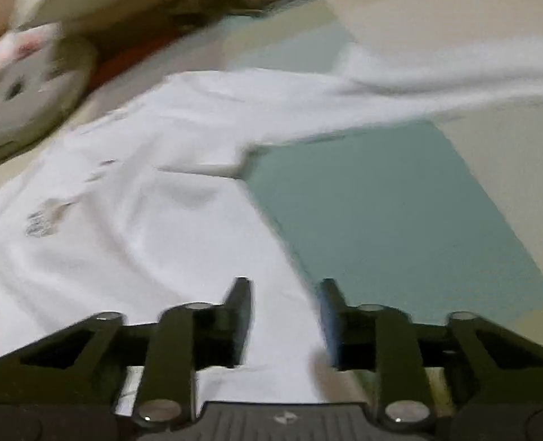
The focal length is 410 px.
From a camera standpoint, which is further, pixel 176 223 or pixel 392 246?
pixel 176 223

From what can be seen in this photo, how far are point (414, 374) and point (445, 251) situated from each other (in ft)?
0.451

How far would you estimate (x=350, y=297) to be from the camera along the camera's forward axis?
0.654ft

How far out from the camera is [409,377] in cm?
6.8

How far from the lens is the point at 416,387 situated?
2.52 inches

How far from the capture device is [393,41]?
0.337 m

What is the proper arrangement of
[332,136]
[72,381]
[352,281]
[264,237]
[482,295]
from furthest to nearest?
1. [332,136]
2. [264,237]
3. [352,281]
4. [482,295]
5. [72,381]

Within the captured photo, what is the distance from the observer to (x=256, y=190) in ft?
0.911

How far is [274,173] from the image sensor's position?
0.930 ft

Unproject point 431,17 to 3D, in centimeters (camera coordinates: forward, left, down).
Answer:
(34.7, -15.4, -19.3)

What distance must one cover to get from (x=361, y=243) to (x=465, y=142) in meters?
0.091

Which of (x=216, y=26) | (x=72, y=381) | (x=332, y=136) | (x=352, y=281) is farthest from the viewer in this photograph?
(x=216, y=26)

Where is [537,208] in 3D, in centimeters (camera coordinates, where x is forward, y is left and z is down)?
(18.1, -13.4, -0.4)

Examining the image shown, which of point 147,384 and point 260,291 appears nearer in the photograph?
point 147,384

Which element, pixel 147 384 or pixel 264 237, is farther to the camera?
pixel 264 237

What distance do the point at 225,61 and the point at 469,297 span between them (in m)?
0.380

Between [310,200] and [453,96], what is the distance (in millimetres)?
125

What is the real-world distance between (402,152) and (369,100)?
0.066m

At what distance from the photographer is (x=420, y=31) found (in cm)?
33.3

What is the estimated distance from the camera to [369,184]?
0.793ft

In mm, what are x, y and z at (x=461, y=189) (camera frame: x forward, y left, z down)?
(210, -103, -16)

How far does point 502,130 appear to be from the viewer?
8.70 inches

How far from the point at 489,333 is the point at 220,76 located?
0.371 m
